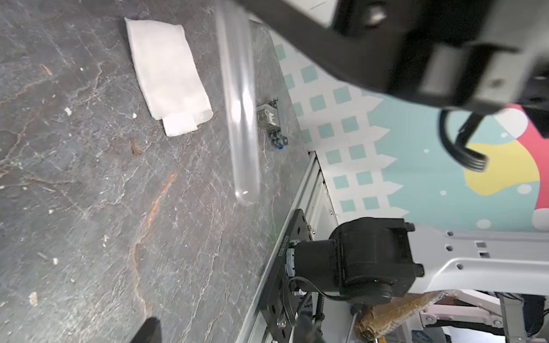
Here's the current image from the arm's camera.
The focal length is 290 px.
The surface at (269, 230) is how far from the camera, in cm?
Approx. 38.7 centimeters.
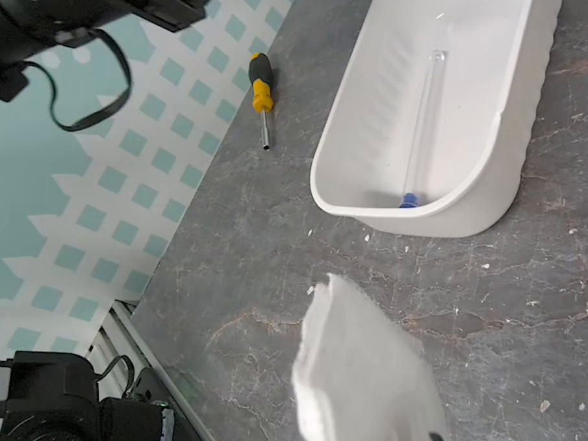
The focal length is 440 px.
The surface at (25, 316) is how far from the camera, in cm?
Approx. 69.5 centimeters.
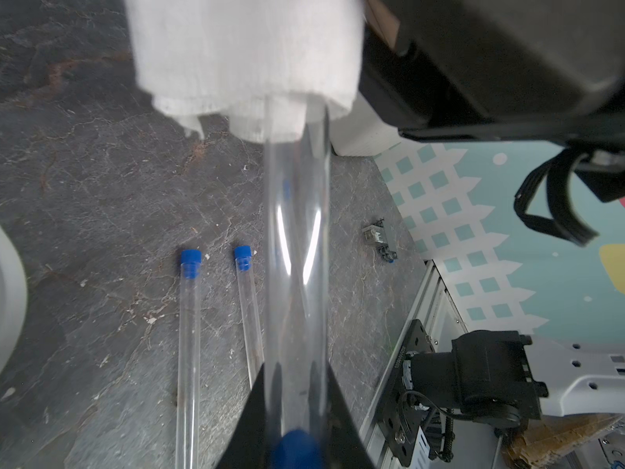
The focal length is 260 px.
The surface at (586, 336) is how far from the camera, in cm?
Approx. 54.5 centimeters.
